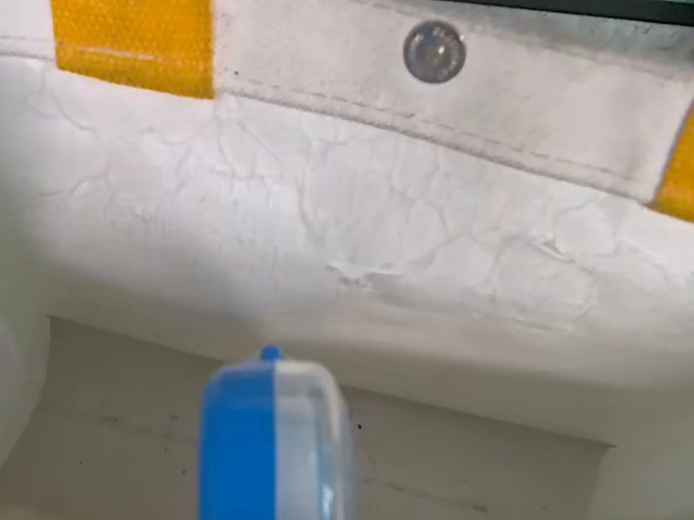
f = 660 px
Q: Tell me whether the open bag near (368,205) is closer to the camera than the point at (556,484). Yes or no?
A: Yes
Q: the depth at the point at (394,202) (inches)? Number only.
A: 6.4
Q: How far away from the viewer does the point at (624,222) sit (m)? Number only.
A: 0.154
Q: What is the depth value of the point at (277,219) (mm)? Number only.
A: 170
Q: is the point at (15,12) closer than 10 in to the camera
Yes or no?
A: Yes
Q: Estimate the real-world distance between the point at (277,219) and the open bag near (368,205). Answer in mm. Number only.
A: 24
